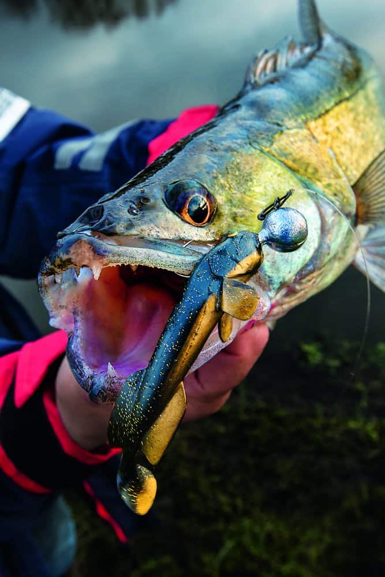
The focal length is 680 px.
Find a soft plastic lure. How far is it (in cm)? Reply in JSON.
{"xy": [184, 345], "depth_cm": 23.3}
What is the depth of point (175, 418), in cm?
23.8
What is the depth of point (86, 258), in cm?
25.7
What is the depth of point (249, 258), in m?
0.247
